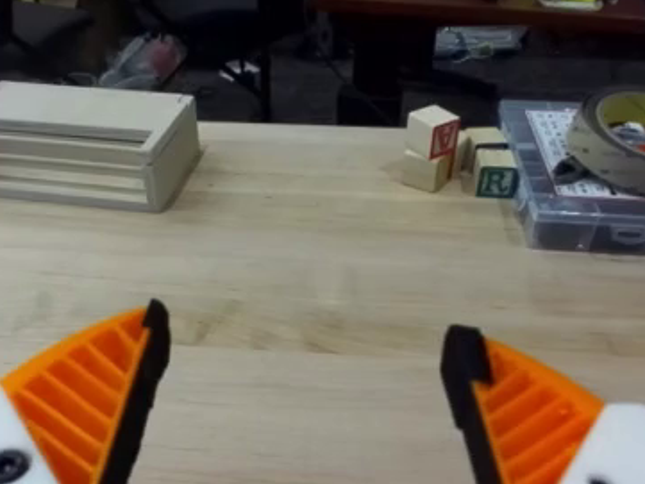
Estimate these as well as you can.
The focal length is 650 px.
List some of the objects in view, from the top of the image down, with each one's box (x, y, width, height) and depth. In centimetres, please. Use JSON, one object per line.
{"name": "plastic bag", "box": [434, 27, 93, 36], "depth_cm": 306.2}
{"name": "plastic bag", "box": [98, 36, 88, 53], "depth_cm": 284.0}
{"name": "wooden letter block", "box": [406, 105, 53, 54], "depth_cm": 50.9}
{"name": "wooden letter block", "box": [465, 127, 42, 21], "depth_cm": 55.8}
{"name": "wooden letter block", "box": [452, 130, 23, 45], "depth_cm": 55.6}
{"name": "wooden letter block", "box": [472, 148, 48, 50], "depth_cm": 52.2}
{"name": "wooden letter block", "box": [402, 150, 50, 43], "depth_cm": 53.8}

